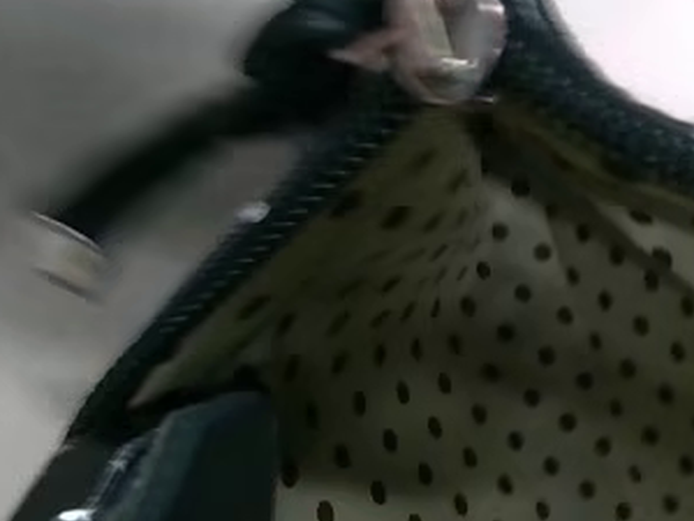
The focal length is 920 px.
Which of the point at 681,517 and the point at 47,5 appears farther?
the point at 47,5

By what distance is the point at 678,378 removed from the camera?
0.106 metres

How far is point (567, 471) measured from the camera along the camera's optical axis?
119 mm

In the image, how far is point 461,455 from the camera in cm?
11.7

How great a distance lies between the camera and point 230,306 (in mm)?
76

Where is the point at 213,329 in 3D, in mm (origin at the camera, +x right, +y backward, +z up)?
(-11, -78, -6)

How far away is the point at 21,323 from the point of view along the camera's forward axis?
13.5 cm

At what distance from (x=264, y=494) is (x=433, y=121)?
0.040 metres

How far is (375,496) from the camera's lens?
11.4 cm

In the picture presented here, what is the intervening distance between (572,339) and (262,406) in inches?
1.81

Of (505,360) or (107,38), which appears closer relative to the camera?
(505,360)

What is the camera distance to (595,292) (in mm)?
108

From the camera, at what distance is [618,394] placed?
0.125 meters

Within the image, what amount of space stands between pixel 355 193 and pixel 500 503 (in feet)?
0.201

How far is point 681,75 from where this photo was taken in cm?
31.1

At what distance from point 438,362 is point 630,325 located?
25 millimetres

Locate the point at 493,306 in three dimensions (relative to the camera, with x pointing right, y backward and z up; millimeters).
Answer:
(19, -116, -6)

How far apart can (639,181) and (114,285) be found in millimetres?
96

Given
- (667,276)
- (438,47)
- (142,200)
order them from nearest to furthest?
(438,47)
(667,276)
(142,200)

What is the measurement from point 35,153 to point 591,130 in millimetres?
103

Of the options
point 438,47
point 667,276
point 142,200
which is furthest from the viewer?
point 142,200

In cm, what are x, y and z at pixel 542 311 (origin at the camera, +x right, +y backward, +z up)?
(2.6, -12.0, -0.7)
